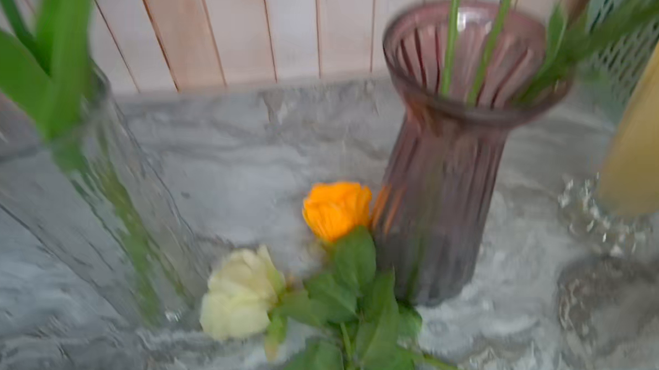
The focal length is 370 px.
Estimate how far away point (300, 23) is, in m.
0.483
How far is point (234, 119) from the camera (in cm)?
45.1
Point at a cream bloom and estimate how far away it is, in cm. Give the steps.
Pixel: (245, 288)
Edge pixels: (208, 279), (272, 307)
Apparent span = √((272 − 208)² + (307 − 279)²) = 70 px
True span ≈ 5.1 cm
Depth = focal length × true span ÷ apparent span = 370 × 5.1 ÷ 70 = 27.0 cm
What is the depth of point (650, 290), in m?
0.343
